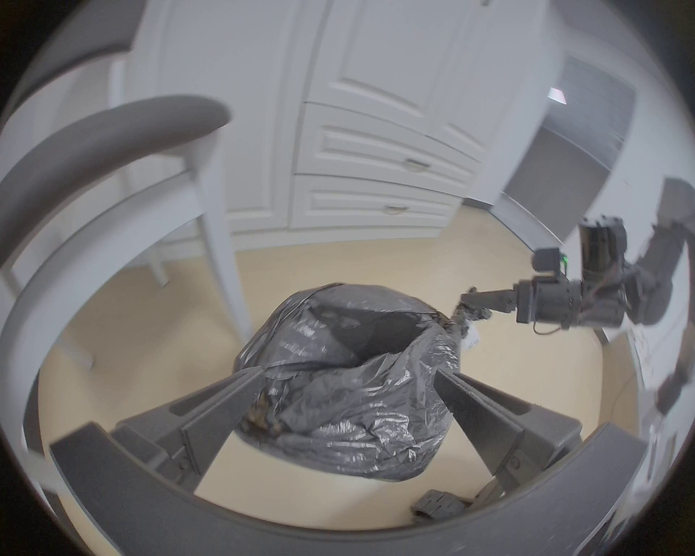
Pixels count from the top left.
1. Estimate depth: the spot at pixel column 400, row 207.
27.3 inches
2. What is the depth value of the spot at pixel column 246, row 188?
17.1 inches
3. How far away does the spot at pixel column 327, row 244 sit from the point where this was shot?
27.8 inches
